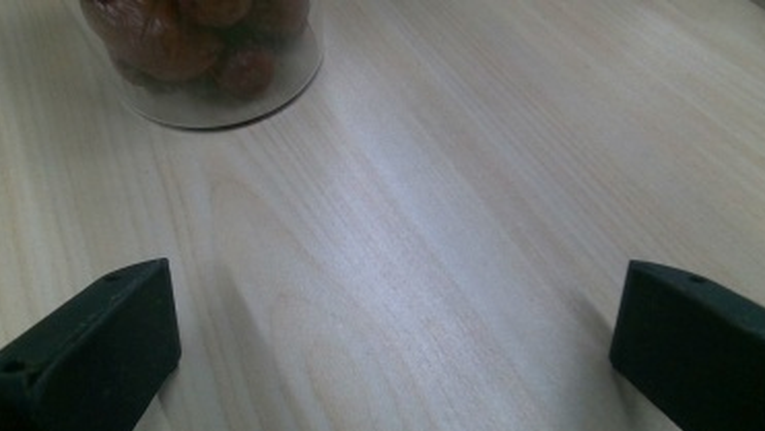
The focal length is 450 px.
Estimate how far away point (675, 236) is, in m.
0.11
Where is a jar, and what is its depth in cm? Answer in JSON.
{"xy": [211, 60], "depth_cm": 10.8}
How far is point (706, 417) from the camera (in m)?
0.07
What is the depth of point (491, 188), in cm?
11.6
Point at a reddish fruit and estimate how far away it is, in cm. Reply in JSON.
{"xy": [159, 44], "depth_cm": 10.3}
